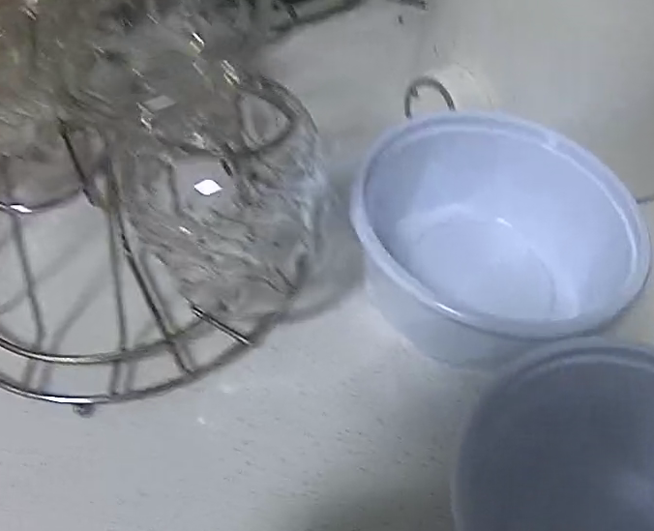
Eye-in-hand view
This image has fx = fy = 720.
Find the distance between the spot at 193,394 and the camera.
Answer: Approx. 25.8 centimeters.
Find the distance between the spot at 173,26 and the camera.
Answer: Approx. 18.7 centimeters.
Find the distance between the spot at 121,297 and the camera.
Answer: Approx. 28.2 centimeters.
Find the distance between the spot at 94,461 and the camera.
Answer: Approx. 23.8 centimeters.
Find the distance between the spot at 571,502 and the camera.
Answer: Approx. 23.6 centimeters.
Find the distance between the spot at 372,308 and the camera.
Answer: Approx. 29.0 centimeters.
